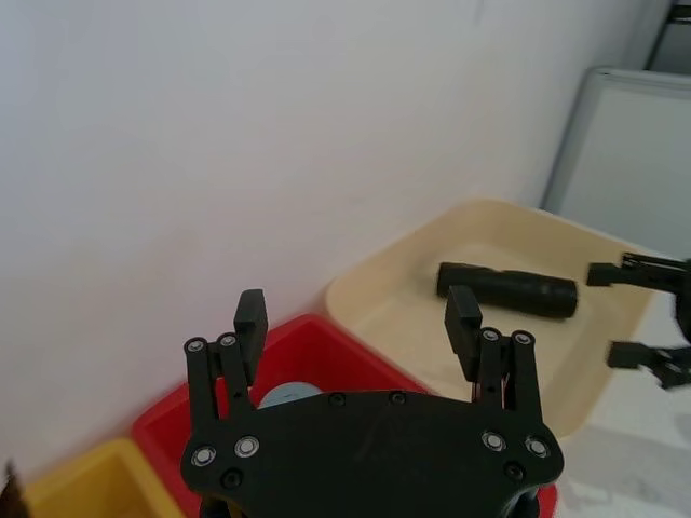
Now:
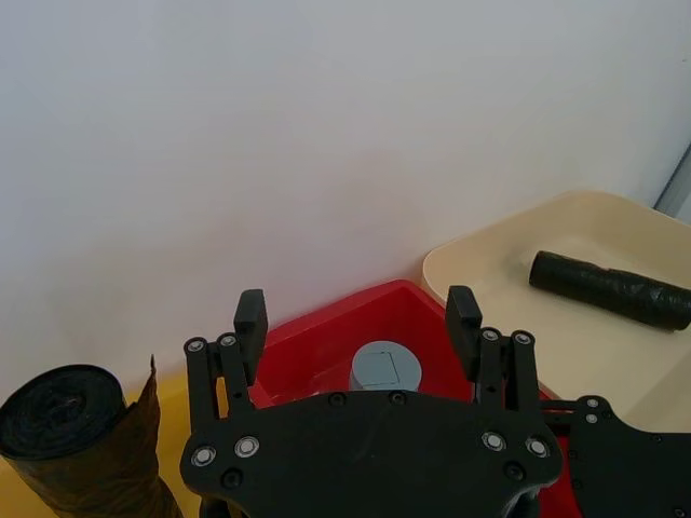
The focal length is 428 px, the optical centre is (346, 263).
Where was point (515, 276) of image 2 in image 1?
[423, 290]
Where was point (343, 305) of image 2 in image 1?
hidden
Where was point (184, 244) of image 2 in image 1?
[53, 321]
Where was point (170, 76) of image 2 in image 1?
[1, 151]
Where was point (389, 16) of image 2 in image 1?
[244, 67]
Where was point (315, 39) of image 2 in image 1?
[168, 96]
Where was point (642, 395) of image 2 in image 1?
[545, 385]
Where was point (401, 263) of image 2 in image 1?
[305, 298]
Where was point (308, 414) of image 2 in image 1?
on the gripper
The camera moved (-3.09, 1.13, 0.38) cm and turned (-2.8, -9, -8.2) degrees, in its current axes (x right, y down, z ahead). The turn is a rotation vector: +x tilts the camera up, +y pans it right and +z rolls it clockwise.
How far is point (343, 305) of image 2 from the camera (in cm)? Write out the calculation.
In image 1: hidden, so can't triangulate
Depth by eye ≈ 37.4 cm
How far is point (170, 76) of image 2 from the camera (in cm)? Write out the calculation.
In image 1: (1, 151)
Lens distortion: small
Without the rotation = (1, 151) rotated by (2.8, 9, 8.2) degrees = (114, 101)
Disparity in x = 114 − 170 = -56 px
Pixels from centre = 114 − 346 = -232 px
Depth = (focal length × move right − pixels from centre × move ahead) / disparity = (428 × (-3.09) − (-232) × 0.38) / (-56) = (-1322.52 − (-88.16)) / (-56) = -1234.36 / (-56) = 22.0 cm
